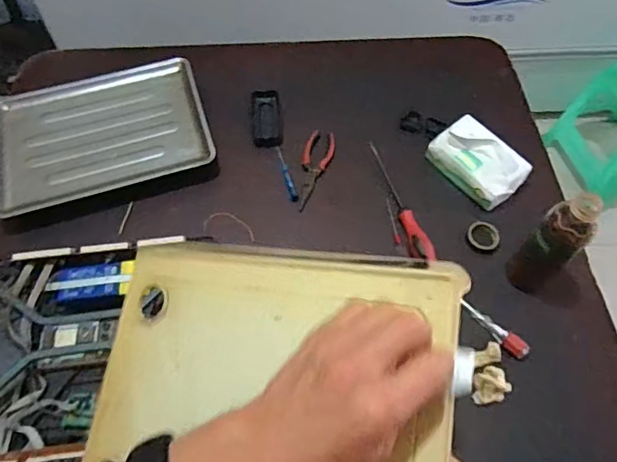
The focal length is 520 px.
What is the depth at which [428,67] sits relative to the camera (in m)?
0.96

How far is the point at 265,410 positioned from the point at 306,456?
0.04 m

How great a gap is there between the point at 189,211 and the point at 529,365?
0.54 m

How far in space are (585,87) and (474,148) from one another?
41.25 inches

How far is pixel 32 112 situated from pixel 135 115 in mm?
164

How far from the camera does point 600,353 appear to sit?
0.72 meters

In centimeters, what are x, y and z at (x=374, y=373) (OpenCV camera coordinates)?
(3.9, 8.2, 31.7)

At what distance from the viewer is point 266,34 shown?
1698mm

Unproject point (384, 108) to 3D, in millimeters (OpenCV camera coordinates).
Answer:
(138, -224, 914)

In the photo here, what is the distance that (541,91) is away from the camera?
5.639 feet

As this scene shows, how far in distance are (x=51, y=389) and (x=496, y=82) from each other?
0.87 m

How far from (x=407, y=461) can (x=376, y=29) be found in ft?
5.30

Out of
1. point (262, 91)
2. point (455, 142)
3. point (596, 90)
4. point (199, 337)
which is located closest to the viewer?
point (199, 337)

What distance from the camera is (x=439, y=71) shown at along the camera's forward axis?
0.96 meters

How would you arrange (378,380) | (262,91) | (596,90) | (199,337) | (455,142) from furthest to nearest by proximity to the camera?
(596,90) → (262,91) → (455,142) → (199,337) → (378,380)

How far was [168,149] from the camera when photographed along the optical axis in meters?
0.86

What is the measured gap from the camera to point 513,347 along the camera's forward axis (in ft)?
2.37

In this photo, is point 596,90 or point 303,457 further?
point 596,90

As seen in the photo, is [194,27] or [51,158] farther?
[194,27]

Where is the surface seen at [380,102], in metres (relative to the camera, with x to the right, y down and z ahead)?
(0.131, -0.235, 0.917)

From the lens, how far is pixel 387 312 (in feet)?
1.11

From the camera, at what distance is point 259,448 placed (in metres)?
0.33

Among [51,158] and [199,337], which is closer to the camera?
[199,337]
